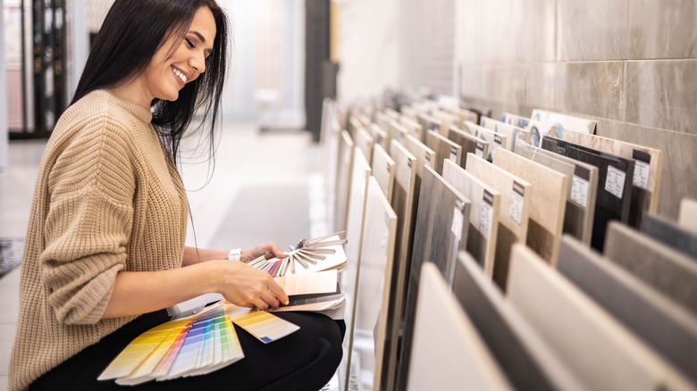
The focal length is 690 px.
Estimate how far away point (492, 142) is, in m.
2.305
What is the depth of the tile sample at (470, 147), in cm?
224.8
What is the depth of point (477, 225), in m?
1.443
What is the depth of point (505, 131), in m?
2.289
